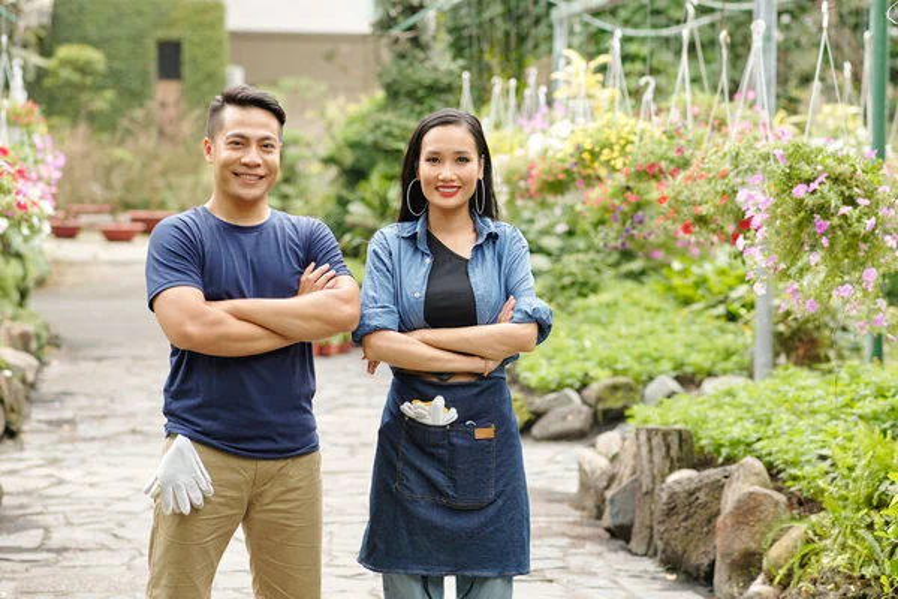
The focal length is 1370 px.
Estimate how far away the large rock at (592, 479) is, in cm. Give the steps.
Endpoints: (594, 449), (592, 517)
Real size: about 31.2 cm
Size in pixels = sqrt((594 - 592)^2 + (517 - 449)^2) = 68 px
Distance = focal length * real size / size in pixels = 1370 * 31.2 / 68 = 628.6 cm
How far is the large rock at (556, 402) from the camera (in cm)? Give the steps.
Endpoints: (529, 409), (579, 394)
Real size: about 31.4 cm
Size in pixels = sqrt((579 - 529)^2 + (409 - 394)^2) = 52 px
Distance = focal length * real size / size in pixels = 1370 * 31.4 / 52 = 827.3 cm
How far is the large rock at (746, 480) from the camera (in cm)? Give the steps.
Endpoints: (720, 504), (771, 478)
Real size: about 20.7 cm
Size in pixels = sqrt((771 - 720)^2 + (504 - 478)^2) = 57 px
Distance = focal length * real size / size in pixels = 1370 * 20.7 / 57 = 497.5 cm
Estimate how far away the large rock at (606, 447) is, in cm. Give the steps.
Endpoints: (617, 430), (601, 455)
Real size: about 14.7 cm
Size in pixels = sqrt((617 - 601)^2 + (455 - 430)^2) = 30 px
Distance = focal length * real size / size in pixels = 1370 * 14.7 / 30 = 671.3 cm
